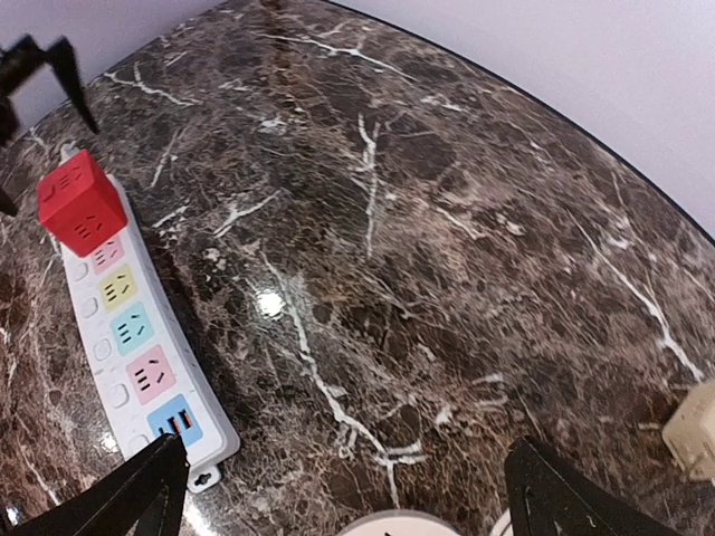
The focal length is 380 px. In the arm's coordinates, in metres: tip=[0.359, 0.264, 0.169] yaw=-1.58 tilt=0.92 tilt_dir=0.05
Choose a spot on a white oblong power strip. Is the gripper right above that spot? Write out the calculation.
White oblong power strip: at (150, 380)
Spot straight below the gripper: (365, 456)
Offset right in the image ~ -0.147 m
Offset up in the image ~ 0.043 m
Image right, in the arm's axes = (cos(yaw), sin(yaw)) = (cos(-1.58), sin(-1.58)) = (-0.009, -1.000)
Image up, in the arm's axes = (-sin(yaw), cos(yaw)) = (1.000, -0.009)
Move = offset right * image right + offset up * image up = -0.147 * (-0.009, -1.000) + 0.043 * (1.000, -0.009) = (0.044, 0.147) m
Target = tip + move = (0.359, 0.264) + (0.044, 0.147) = (0.403, 0.411) m
Length of the move = sqrt(0.044**2 + 0.147**2) = 0.153 m
Lined up (within 0.02 m)? 0.153 >= 0.02, so no
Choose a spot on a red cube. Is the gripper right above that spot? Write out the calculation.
Red cube: at (83, 212)
Spot straight below the gripper: (365, 456)
Offset right in the image ~ -0.223 m
Offset up in the image ~ 0.162 m
Image right, in the arm's axes = (cos(yaw), sin(yaw)) = (cos(-1.58), sin(-1.58)) = (-0.009, -1.000)
Image up, in the arm's axes = (-sin(yaw), cos(yaw)) = (1.000, -0.009)
Move = offset right * image right + offset up * image up = -0.223 * (-0.009, -1.000) + 0.162 * (1.000, -0.009) = (0.164, 0.222) m
Target = tip + move = (0.359, 0.264) + (0.164, 0.222) = (0.523, 0.486) m
Length of the move = sqrt(0.164**2 + 0.222**2) = 0.276 m
Lined up (within 0.02 m)? 0.276 >= 0.02, so no
